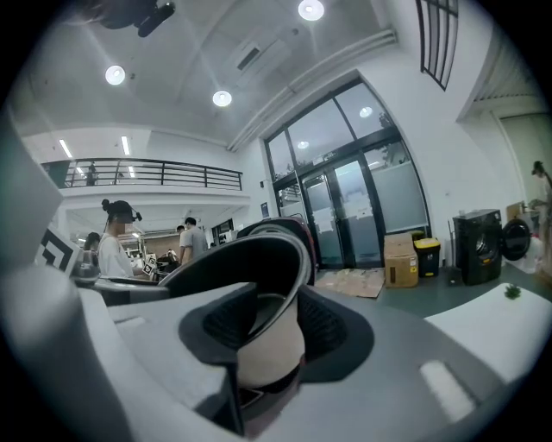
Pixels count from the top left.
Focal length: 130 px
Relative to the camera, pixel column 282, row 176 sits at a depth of 376.6 cm.
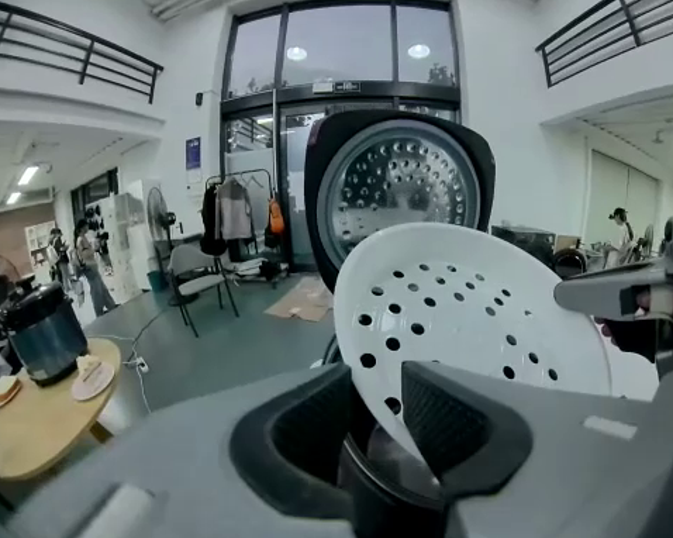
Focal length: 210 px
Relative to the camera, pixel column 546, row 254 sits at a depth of 159.8 cm.
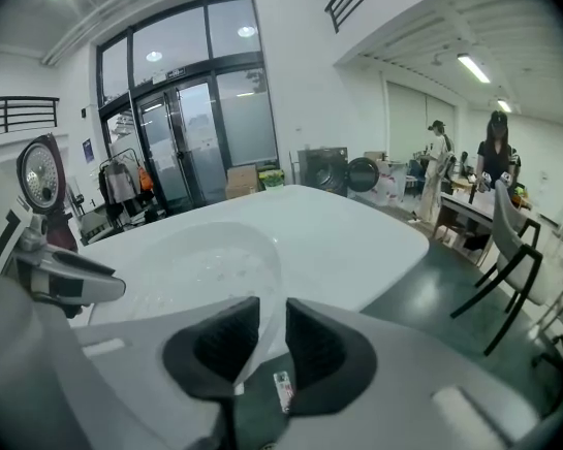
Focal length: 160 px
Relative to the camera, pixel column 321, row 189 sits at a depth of 208.7 cm.
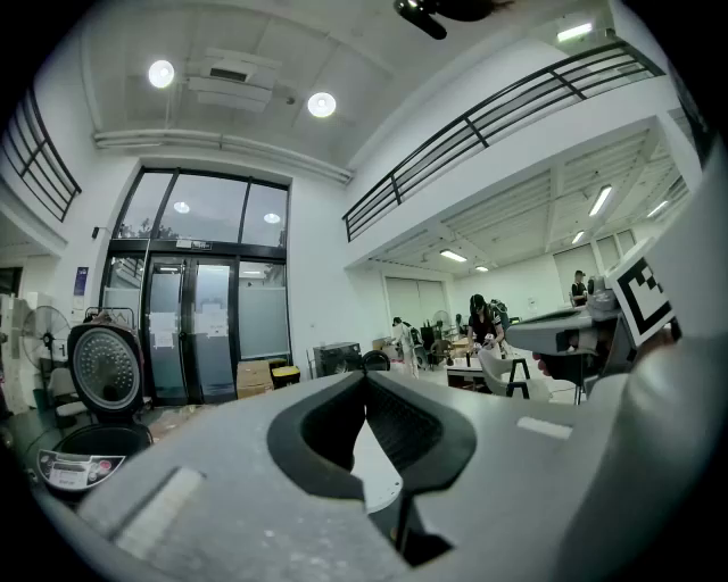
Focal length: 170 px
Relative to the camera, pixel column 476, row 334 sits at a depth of 202.6 cm.
